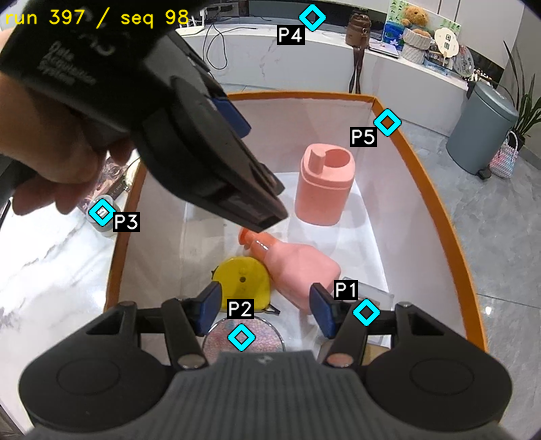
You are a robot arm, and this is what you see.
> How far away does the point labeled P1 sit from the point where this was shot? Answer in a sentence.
In this image, the depth of the point labeled P1 is roughly 88 mm.
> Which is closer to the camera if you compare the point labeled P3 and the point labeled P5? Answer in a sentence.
Weighing the point labeled P3 against the point labeled P5 for camera distance, the nearer is the point labeled P5.
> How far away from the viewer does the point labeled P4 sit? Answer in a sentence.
The point labeled P4 is at a depth of 1015 mm.
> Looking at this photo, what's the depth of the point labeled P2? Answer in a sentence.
Looking through the camera, the point labeled P2 is about 192 mm away.
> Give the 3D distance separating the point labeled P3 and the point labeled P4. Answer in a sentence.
The distance of the point labeled P3 from the point labeled P4 is about 1435 mm.
